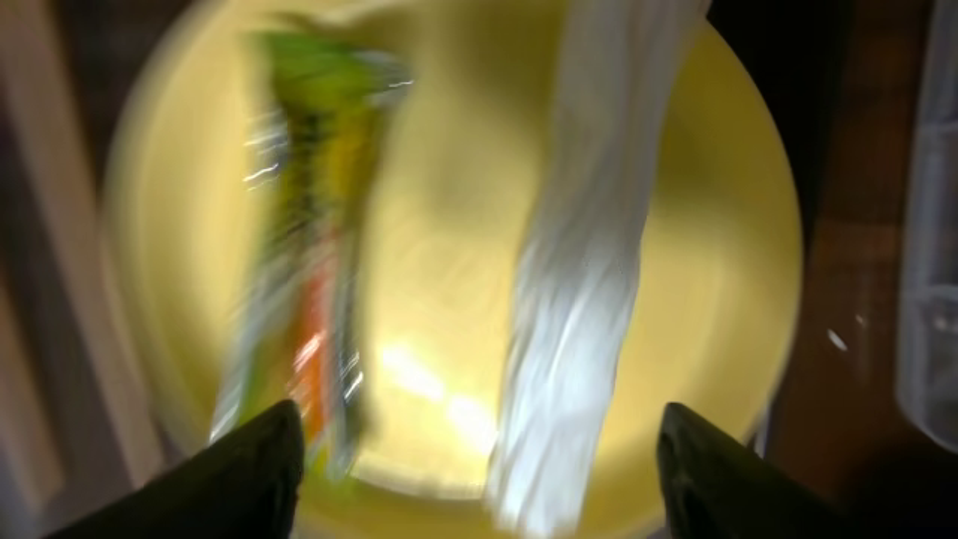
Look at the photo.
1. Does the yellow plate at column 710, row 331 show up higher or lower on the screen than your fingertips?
Higher
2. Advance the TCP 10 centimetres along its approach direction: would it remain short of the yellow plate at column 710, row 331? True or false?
False
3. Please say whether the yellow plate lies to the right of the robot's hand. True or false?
True
